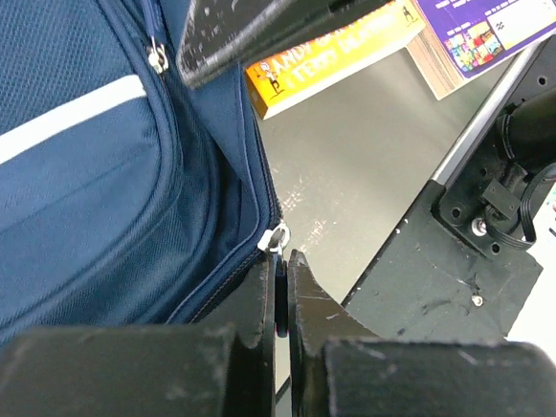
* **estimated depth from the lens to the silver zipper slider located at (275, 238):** 14.3 centimetres
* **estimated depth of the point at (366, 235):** 26.1 centimetres
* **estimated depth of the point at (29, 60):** 17.6 centimetres
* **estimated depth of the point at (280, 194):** 25.1 centimetres
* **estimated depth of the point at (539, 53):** 30.9 centimetres
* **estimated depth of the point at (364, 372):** 3.1 centimetres
